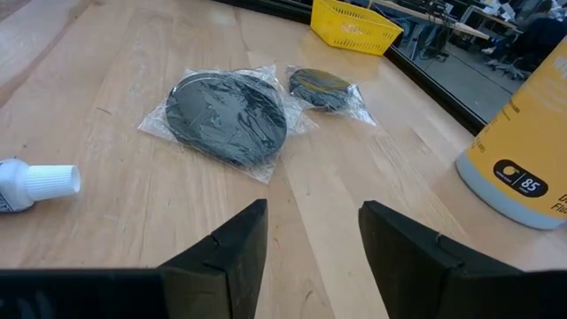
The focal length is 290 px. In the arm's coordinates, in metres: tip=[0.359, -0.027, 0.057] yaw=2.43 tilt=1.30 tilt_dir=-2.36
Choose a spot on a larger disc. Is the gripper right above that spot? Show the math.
Larger disc: pixel (229, 115)
Going straight down, the gripper lands at: (271, 298)
Offset right in the picture ≈ -0.046 m
Offset up in the picture ≈ 0.125 m
Picture right, in the arm's axes = (cos(yaw), sin(yaw)) = (cos(2.43), sin(2.43)) = (-0.757, 0.653)
Picture up, in the arm's axes = (-sin(yaw), cos(yaw)) = (-0.653, -0.757)
Move = offset right × picture right + offset up × picture up = -0.046 × (-0.757, 0.653) + 0.125 × (-0.653, -0.757) = (-0.047, -0.125) m
Target = tip + move = (0.359, -0.027) + (-0.047, -0.125) = (0.312, -0.152) m
Distance to move = √((-0.047)² + (-0.125)²) = 0.134 m
Lined up (within 0.02 m)? 0.134 ≥ 0.02, so no
